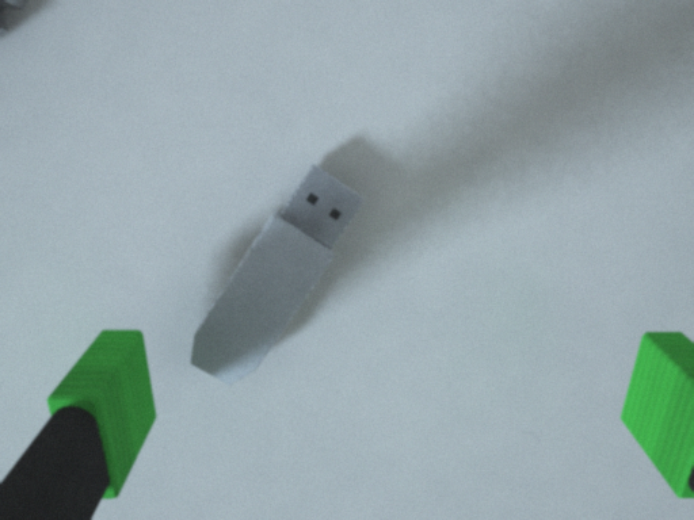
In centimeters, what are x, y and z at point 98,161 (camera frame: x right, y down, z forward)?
(-4.7, -1.9, 10.0)

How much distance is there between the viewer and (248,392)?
11.4 cm

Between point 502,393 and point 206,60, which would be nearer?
point 206,60

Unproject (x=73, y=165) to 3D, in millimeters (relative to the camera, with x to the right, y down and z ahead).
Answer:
(-52, -18, 100)

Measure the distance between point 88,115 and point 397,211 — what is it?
6.2 centimetres

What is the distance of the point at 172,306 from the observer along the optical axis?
10.8cm

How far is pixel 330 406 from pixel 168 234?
0.05 meters

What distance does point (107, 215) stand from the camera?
10.3 centimetres

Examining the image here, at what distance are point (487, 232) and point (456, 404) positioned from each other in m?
0.04

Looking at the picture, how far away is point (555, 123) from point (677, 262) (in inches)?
1.73

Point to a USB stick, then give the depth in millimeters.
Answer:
[274, 278], 102 millimeters

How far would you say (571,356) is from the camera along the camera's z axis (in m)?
0.12

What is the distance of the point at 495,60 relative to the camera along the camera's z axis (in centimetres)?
10.4

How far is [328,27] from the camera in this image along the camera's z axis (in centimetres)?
9.9

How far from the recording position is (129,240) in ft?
0.34

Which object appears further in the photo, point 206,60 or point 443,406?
point 443,406

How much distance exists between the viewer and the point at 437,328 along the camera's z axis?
11.6 cm
